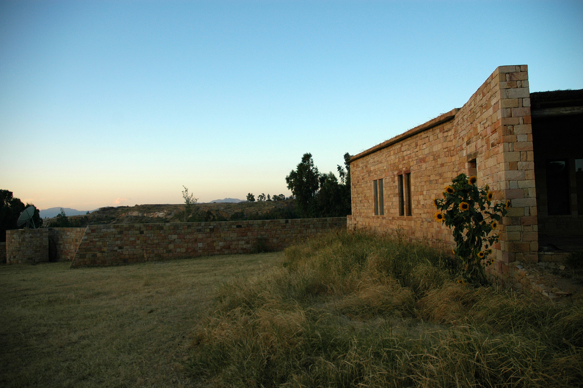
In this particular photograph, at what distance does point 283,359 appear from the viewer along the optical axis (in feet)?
11.3

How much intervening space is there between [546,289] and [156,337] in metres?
5.68

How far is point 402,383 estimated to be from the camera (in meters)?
2.80

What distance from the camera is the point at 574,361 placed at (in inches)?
102

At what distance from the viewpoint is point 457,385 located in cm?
255

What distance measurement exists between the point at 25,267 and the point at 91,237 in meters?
3.92

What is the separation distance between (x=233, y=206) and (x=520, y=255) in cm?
4099

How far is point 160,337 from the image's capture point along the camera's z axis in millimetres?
4984

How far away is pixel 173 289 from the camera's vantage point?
318 inches

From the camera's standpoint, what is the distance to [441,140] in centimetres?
860

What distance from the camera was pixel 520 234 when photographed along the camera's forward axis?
17.2ft

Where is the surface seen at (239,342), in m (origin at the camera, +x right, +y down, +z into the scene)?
(-0.64, 1.83, 3.96)

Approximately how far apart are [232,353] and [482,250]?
4.66 m

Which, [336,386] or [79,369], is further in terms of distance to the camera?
[79,369]

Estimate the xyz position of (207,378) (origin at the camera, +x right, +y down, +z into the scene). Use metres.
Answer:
(-0.96, 2.12, 3.69)

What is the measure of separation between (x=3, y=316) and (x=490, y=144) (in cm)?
979

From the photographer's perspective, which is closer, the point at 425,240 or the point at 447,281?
the point at 447,281

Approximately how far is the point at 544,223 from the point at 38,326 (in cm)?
1202

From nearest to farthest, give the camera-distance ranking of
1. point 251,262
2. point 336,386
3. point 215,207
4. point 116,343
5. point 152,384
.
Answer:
1. point 336,386
2. point 152,384
3. point 116,343
4. point 251,262
5. point 215,207

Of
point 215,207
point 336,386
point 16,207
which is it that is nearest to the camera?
point 336,386

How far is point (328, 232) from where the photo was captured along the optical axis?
589 inches

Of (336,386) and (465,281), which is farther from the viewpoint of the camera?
(465,281)

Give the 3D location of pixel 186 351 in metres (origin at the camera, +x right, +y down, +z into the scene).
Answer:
(-1.46, 2.19, 4.46)
